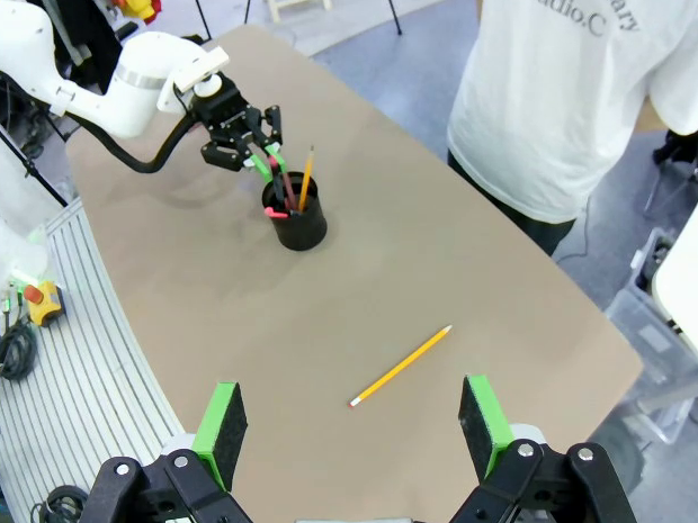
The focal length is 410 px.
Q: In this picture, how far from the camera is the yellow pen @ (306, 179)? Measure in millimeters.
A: About 561 mm.
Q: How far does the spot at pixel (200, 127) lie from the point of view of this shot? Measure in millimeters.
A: About 798 mm.
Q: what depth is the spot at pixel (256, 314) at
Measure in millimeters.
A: About 602 mm.
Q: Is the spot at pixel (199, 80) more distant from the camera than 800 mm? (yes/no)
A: No.
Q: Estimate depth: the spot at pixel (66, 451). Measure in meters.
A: About 0.648 m.
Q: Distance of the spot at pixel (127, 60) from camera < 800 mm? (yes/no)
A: Yes.
